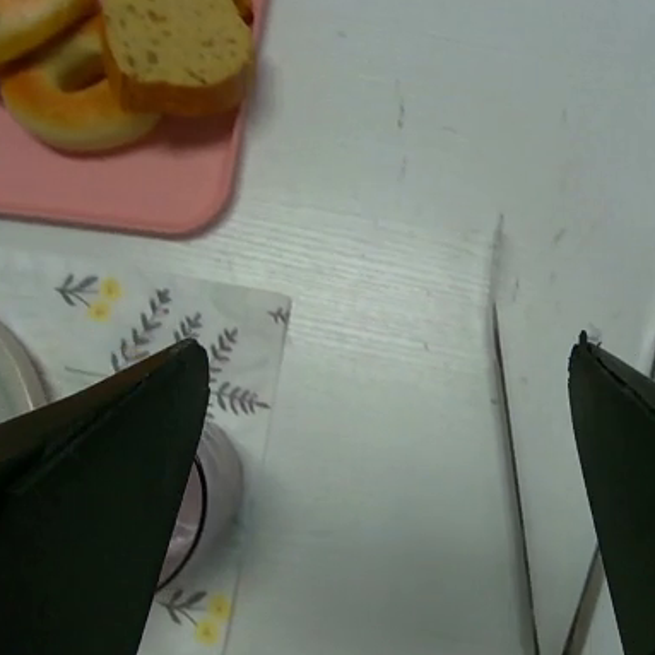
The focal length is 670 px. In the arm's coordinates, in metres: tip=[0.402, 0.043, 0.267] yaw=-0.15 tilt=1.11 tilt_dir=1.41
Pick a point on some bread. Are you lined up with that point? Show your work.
Bread: pixel (177, 26)
Going straight down, the gripper lands at: (396, 405)
Error right in the picture ~ -0.127 m
Error up in the picture ~ 0.208 m
Picture right, in the arm's axes = (cos(yaw), sin(yaw)) = (cos(-0.15), sin(-0.15)) = (0.989, -0.149)
Picture up, in the arm's axes = (-sin(yaw), cos(yaw)) = (0.149, 0.989)
Move = error right * picture right + error up * picture up = -0.127 * (0.989, -0.149) + 0.208 * (0.149, 0.989) = (-0.095, 0.225) m
Target = tip + move = (0.402, 0.043) + (-0.095, 0.225) = (0.307, 0.268) m
Distance to move = sqrt((-0.095)**2 + 0.225**2) = 0.244 m
Lined up (within 0.02 m)? 0.244 >= 0.02, so no
